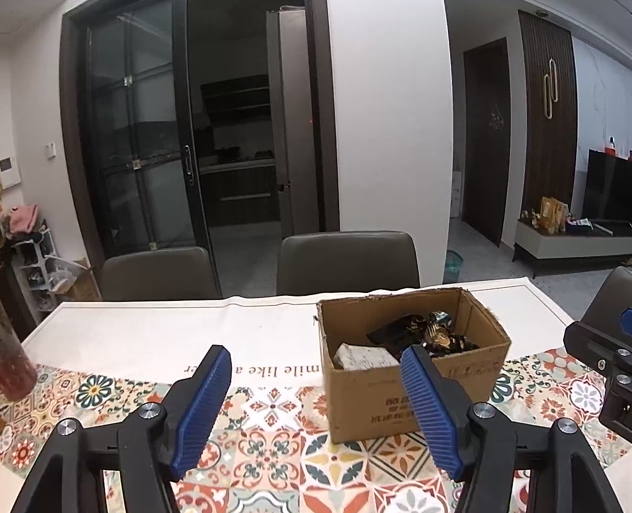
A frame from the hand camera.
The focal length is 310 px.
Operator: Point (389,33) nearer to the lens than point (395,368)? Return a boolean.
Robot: false
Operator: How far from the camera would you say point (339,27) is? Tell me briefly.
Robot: Estimated at 113.9 cm.
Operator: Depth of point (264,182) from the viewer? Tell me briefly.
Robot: It's 331.8 cm away.
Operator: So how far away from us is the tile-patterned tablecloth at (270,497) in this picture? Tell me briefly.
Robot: 29.2 cm, roughly.
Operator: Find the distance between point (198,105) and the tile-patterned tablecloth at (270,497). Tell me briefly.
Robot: The distance is about 373.8 cm.
